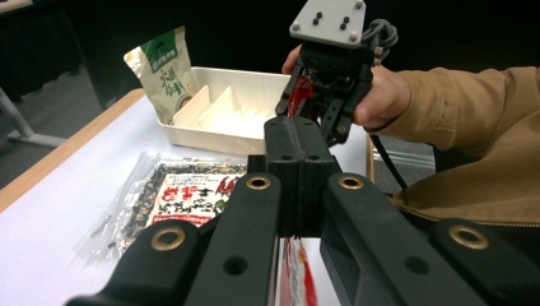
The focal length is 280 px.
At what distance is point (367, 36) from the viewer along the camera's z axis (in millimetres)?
246

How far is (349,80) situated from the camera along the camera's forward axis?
0.810 feet

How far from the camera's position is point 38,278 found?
1.055ft

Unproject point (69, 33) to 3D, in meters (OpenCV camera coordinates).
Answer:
(-1.628, -0.972, 2.228)

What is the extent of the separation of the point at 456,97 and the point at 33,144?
6.841 feet

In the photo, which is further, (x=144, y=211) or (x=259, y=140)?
(x=259, y=140)

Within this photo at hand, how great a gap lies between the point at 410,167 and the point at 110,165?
131.9cm

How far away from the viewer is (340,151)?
0.48 metres

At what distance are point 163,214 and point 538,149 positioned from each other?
442 millimetres

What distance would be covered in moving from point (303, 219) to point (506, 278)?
0.171 feet

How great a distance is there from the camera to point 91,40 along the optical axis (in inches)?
50.40

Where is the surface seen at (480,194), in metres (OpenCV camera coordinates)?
(0.266, 0.052, 0.346)

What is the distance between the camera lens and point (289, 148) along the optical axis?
0.09m

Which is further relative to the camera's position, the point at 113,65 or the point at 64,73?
the point at 64,73

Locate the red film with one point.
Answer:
(299, 96)

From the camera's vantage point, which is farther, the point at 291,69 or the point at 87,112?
the point at 87,112

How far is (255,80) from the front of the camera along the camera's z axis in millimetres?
515

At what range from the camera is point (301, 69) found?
26.3 cm
